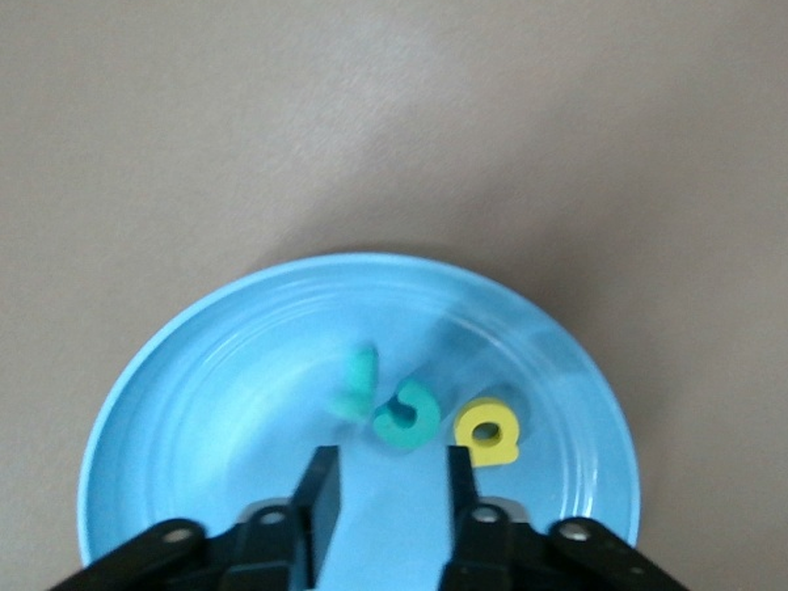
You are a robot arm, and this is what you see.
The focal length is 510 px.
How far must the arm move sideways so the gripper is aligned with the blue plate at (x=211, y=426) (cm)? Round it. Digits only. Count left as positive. 7
